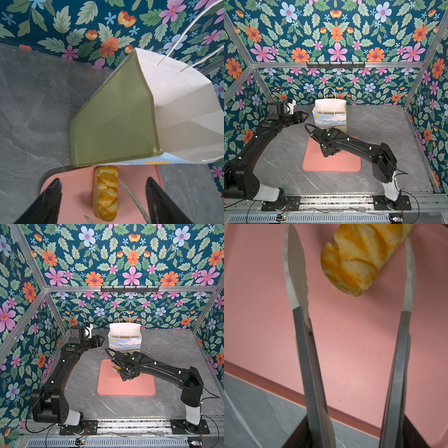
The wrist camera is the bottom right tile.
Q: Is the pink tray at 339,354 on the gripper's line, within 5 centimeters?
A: Yep
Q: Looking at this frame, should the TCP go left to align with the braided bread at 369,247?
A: Nope
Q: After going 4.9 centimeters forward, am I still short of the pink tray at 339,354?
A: Yep
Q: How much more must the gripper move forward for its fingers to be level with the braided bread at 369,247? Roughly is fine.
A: About 11 centimeters along the axis.
